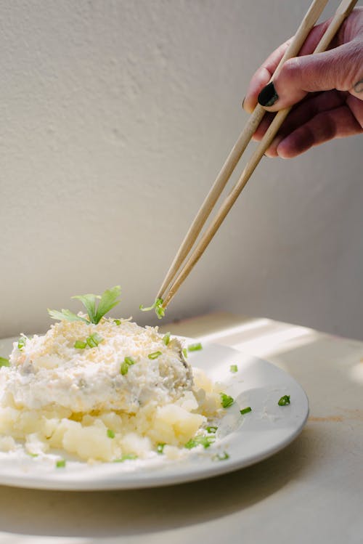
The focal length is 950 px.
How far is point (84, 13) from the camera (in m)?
0.700
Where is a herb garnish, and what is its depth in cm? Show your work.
Position in the image: (91, 306)
Opposite edges: (51, 318), (119, 295)
Apparent span = sqrt((119 - 51)^2 + (318 - 295)^2) = 72 px
Physical span ≈ 4.4 cm
Depth = focal length * physical span / apparent span = 950 * 4.4 / 72 = 58.1 cm
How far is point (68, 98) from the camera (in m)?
0.710
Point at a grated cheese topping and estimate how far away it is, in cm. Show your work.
Position in the image: (96, 369)
Opposite edges: (9, 372), (189, 366)
Apparent span = sqrt((189 - 9)^2 + (372 - 366)^2) = 180 px
Physical span ≈ 10.1 cm
Depth = focal length * physical span / apparent span = 950 * 10.1 / 180 = 53.3 cm
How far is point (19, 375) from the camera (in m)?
0.530
